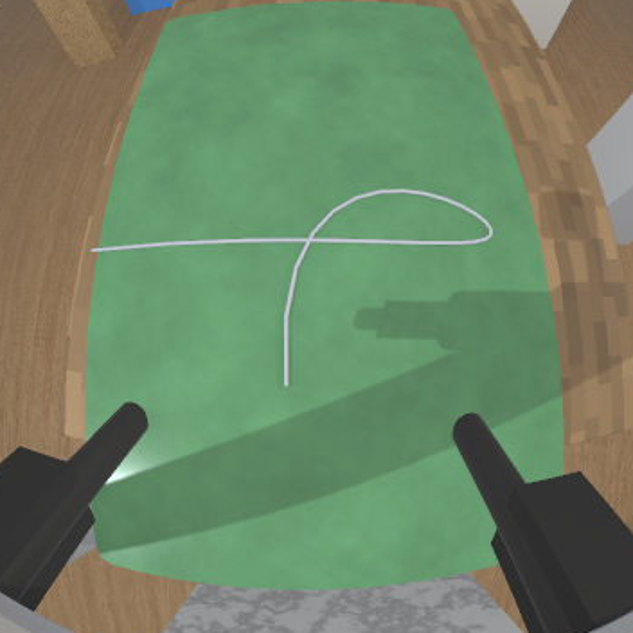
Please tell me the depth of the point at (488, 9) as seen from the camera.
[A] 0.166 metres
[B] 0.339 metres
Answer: B
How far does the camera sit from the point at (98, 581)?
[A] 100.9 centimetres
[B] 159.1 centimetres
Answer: A
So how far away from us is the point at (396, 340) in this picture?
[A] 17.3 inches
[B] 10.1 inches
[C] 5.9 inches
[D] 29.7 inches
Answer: B
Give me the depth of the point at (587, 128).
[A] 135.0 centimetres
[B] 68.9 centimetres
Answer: A
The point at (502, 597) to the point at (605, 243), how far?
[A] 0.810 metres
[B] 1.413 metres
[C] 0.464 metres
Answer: B
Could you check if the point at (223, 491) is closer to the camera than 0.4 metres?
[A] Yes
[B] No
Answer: A
